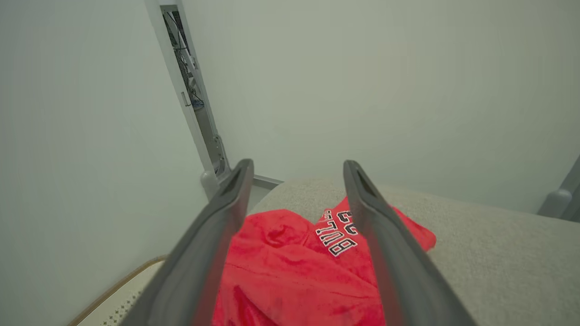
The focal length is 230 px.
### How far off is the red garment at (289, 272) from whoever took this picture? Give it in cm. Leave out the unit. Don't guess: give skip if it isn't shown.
19.8

